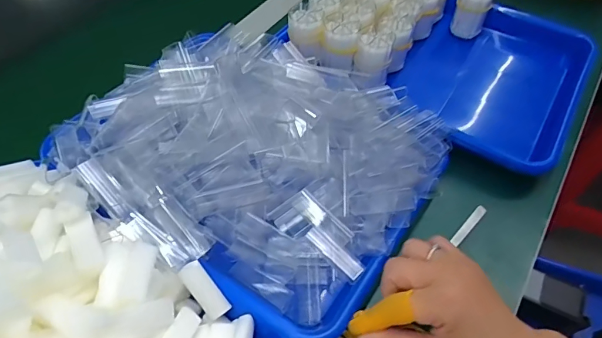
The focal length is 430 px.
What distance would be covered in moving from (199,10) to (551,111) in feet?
6.778

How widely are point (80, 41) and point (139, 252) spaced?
8.049ft

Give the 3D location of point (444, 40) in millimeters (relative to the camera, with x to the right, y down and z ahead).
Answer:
(197, -175, 591)

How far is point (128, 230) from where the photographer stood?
34.1 centimetres

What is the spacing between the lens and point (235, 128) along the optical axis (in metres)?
0.398

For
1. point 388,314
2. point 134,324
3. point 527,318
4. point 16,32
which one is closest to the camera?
point 134,324

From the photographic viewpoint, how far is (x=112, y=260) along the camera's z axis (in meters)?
0.290

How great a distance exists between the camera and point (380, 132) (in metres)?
0.406

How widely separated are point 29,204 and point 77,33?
2.405m

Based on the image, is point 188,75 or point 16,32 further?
point 16,32

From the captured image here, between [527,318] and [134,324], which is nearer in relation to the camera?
[134,324]

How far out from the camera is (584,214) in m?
1.217

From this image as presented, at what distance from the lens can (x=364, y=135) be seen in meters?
0.403

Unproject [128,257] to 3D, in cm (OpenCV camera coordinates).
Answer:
(-11.7, 6.0, 29.4)

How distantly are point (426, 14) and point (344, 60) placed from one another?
13.5 centimetres

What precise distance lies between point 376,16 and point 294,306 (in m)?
0.332

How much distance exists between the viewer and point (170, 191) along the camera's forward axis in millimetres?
364

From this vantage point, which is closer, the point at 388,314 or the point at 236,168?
the point at 388,314

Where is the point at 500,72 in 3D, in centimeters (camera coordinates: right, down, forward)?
(27.2, -13.1, 58.6)

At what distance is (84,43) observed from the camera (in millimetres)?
2381

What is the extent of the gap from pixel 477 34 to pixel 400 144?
0.283m

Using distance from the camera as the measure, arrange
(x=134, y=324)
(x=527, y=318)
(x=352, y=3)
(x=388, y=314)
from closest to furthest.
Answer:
(x=134, y=324) → (x=388, y=314) → (x=352, y=3) → (x=527, y=318)

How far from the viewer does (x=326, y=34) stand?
0.479 m
